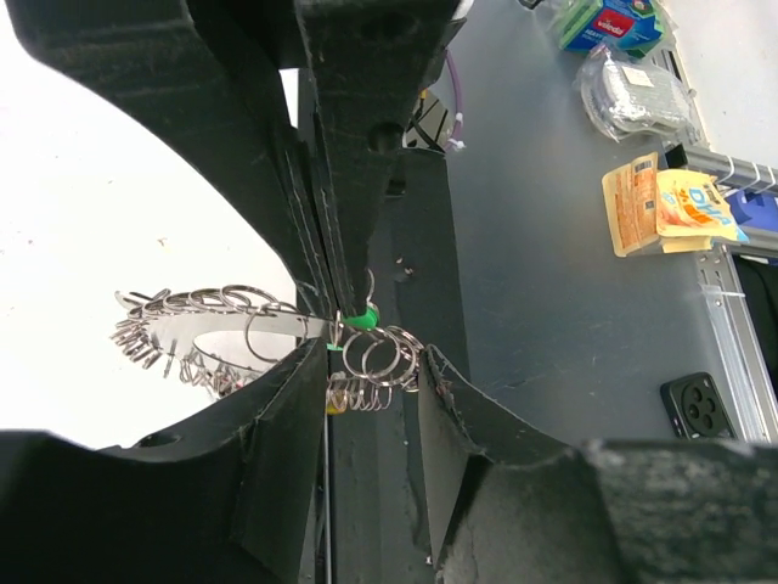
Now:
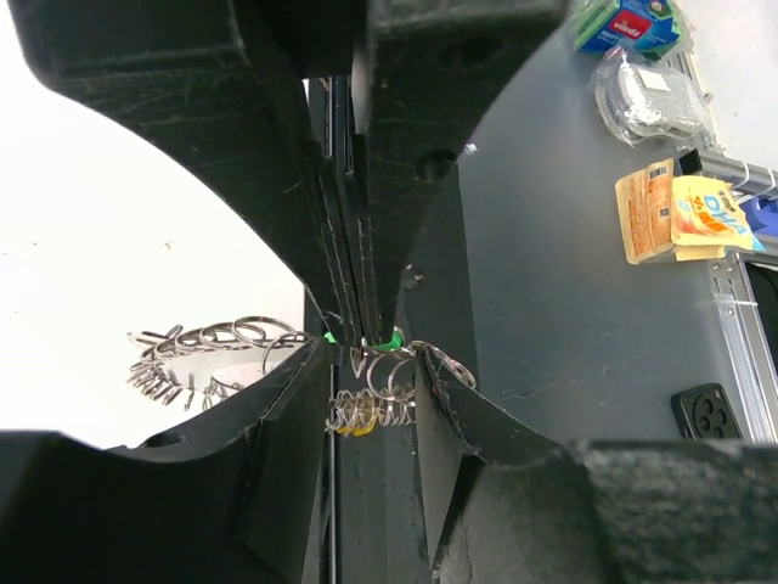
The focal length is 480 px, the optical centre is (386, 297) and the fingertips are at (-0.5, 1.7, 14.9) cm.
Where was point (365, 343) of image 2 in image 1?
[341, 316]
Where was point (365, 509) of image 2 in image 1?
[359, 498]
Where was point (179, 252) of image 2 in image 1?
[173, 248]
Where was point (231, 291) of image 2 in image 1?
[222, 274]
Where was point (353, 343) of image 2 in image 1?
[330, 316]
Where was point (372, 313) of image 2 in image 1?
[344, 284]
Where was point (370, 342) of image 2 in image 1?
[345, 314]
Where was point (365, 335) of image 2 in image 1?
[340, 307]
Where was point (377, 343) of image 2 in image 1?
[352, 315]
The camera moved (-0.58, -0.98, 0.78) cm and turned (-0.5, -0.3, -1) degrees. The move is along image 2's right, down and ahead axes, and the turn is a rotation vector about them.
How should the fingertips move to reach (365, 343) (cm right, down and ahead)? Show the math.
In image 1: (341, 316)
Lens distortion: small
With the camera's turn undone = (341, 316) rotated by (0.5, 0.3, 1) degrees = (343, 311)
Shift in y = 311 - 343 = -32 px
Pixels from centre = 311 - 297 = 14 px
Depth = (focal length * move down - pixels from centre * move ahead) / shift = (480 * (-0.98) - 14 * 0.78) / (-32) = (-470.4 - 10.92) / (-32) = -481.32 / (-32) = 15.0 cm
Right of the camera = (x - centre x) * depth / focal length = (365 - 386) * 15.0 / 480 = -0.7 cm
Down from the camera = (y - centre y) * depth / focal length = (343 - 297) * 15.0 / 480 = 1.4 cm
Offset = (right, down, depth) - fingertips = (-0.7, 1.4, 15.0) - (-0.5, 1.7, 14.9) = (-0.2, -0.3, 0.1) cm
If I closed now, would that point be between the fingertips? yes
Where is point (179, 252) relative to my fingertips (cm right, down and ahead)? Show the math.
In image 1: (173, 248)
Lens distortion: small
With the camera's turn undone = (173, 248) rotated by (0.5, 0.3, 1) degrees = (177, 240)
Shift in y = 240 - 252 = -12 px
Pixels from centre = 240 - 297 = -57 px
Depth = (focal length * move down - pixels from centre * move ahead) / shift = (480 * (-0.98) - (-57) * 0.78) / (-12) = (-470.4 - (-44.46)) / (-12) = -425.94 / (-12) = 35.5 cm
Right of the camera = (x - centre x) * depth / focal length = (179 - 386) * 35.5 / 480 = -15.3 cm
Down from the camera = (y - centre y) * depth / focal length = (252 - 297) * 35.5 / 480 = -3.3 cm
Offset = (right, down, depth) - fingertips = (-15.3, -3.3, 35.5) - (-0.5, 1.7, 14.9) = (-14.8, -5.0, 20.6) cm
If I closed now, would that point be between the fingertips? no
